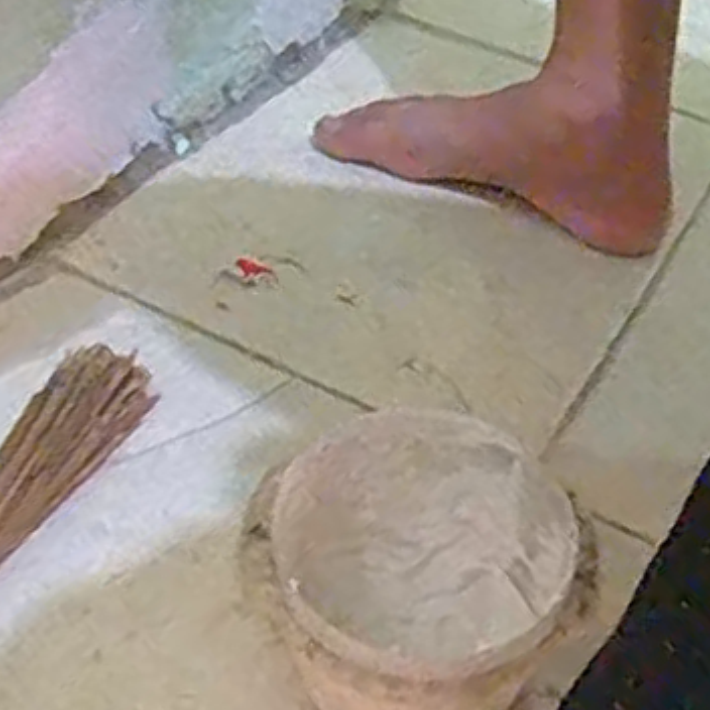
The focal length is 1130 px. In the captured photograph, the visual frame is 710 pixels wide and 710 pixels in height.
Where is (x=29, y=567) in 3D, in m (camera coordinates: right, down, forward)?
(-0.144, 0.092, 0.529)

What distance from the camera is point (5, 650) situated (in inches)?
19.70

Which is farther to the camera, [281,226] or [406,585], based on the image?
[281,226]

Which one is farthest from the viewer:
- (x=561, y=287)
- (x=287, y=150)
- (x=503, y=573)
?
(x=287, y=150)

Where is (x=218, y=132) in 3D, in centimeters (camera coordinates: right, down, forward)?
(-9.5, -15.7, 78.7)

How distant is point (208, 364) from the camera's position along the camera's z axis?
24.51 inches

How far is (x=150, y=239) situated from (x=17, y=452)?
0.192m

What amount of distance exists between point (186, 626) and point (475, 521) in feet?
0.432

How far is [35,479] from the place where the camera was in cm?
53.9

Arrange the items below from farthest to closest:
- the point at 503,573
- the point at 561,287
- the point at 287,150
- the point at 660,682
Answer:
the point at 287,150, the point at 561,287, the point at 503,573, the point at 660,682

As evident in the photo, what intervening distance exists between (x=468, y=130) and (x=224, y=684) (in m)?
0.381

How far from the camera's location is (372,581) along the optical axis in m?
0.520

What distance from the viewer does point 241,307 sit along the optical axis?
0.656 metres

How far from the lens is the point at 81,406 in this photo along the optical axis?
56.4 cm

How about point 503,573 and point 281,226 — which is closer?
point 503,573

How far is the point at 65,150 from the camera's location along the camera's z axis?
680 millimetres

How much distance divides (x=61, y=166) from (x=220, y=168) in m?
0.110

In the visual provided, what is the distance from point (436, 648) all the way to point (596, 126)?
33.3 cm

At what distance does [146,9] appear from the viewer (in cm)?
69.3

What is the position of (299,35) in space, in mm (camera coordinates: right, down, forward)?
(-43, -243, 840)

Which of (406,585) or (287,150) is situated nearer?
(406,585)

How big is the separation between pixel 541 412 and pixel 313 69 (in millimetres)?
366

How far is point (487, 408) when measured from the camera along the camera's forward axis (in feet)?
2.036
